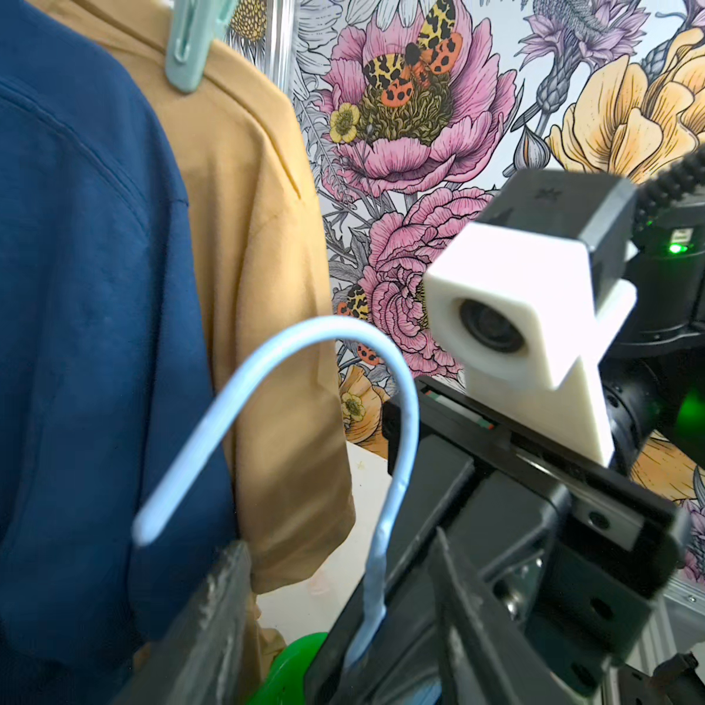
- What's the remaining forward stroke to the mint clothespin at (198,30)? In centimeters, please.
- 12.0cm
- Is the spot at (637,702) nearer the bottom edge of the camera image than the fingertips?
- Yes
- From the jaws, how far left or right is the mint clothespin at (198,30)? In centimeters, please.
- 5.5cm left
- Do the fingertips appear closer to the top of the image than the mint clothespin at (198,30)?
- No
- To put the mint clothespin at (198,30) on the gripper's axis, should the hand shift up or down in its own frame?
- Up
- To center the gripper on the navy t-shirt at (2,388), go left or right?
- Left
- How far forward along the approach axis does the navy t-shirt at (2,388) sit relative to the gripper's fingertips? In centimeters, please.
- 8.8cm
